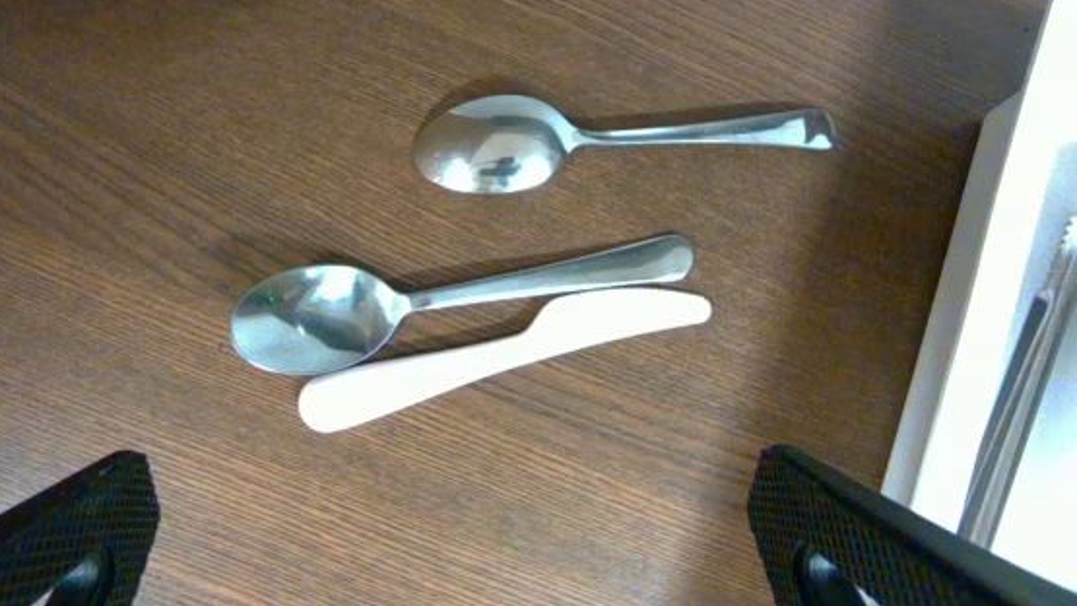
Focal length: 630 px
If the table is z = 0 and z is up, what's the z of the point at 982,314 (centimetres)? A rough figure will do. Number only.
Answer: 5
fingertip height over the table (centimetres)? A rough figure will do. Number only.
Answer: 16
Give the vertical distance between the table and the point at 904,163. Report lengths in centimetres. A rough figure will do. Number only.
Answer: 0
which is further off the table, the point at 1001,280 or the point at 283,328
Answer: point at 1001,280
